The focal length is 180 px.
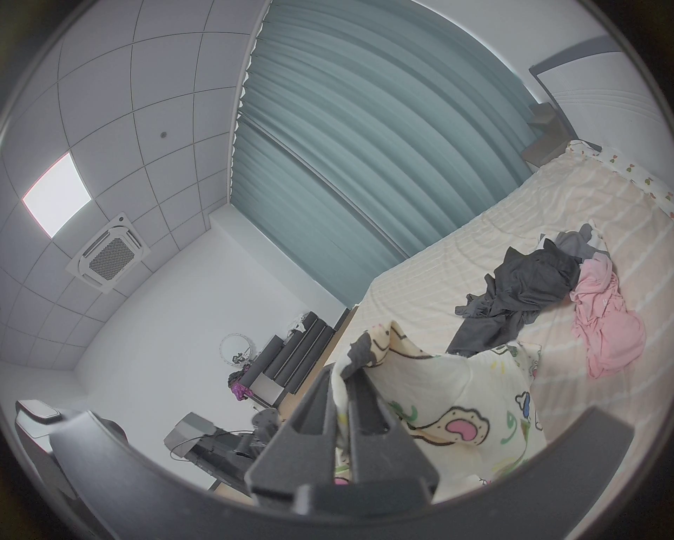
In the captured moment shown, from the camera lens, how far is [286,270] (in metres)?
2.960

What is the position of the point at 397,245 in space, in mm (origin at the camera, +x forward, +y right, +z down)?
(1802, 630, -248)

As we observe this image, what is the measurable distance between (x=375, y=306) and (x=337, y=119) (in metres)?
1.564

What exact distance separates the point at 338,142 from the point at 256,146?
44.66 inches

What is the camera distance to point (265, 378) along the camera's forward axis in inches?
93.62

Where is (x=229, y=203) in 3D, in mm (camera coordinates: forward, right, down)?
(2917, -1952, -1211)

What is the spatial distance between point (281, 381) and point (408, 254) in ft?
7.629

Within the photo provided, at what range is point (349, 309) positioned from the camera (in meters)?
3.164

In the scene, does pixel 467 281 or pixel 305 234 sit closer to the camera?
pixel 467 281

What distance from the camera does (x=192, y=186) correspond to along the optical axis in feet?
6.345

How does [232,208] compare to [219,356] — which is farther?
[232,208]

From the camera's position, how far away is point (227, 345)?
2419mm

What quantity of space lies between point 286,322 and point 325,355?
2.833ft

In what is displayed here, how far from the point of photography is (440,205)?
1.317 meters

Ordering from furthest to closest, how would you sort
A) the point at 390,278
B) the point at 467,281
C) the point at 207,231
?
the point at 207,231 > the point at 390,278 > the point at 467,281

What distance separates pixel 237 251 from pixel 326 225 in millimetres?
1796

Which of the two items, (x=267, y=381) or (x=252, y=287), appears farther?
(x=252, y=287)

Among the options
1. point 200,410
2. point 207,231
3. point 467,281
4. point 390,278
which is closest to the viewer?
point 467,281

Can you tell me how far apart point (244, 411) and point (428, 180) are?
365.3 centimetres

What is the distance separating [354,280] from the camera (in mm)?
2540

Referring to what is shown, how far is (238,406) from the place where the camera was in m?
2.137

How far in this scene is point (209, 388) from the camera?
2.071 m

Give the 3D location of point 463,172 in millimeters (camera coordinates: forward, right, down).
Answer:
(1060, 929, -716)
